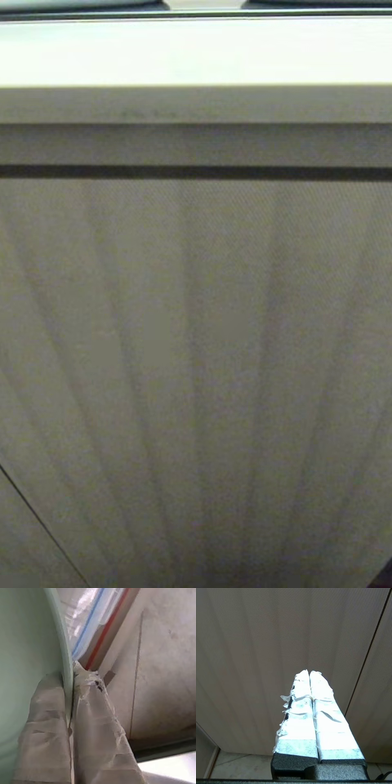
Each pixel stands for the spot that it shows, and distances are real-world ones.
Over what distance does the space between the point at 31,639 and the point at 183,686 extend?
0.58 meters

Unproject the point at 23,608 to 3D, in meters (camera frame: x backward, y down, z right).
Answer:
(-0.138, -0.035, -0.034)

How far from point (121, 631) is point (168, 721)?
26.2 centimetres

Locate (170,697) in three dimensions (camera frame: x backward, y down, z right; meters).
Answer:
(-0.712, 0.026, 0.153)

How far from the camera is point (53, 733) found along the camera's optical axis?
0.10 metres

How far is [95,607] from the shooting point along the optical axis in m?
0.37

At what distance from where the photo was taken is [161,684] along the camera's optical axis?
2.322 feet

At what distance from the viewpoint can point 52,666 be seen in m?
0.14

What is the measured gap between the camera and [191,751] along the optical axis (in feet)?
1.58

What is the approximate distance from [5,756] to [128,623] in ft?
1.45

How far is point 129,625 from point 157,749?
0.742ft

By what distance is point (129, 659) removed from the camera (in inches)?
27.88

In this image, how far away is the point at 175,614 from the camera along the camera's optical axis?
2.113 ft

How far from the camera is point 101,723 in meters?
0.10

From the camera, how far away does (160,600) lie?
25.31 inches

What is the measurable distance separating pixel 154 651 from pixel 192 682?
0.10 meters

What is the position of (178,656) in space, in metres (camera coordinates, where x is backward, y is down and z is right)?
(-0.672, -0.059, 0.160)
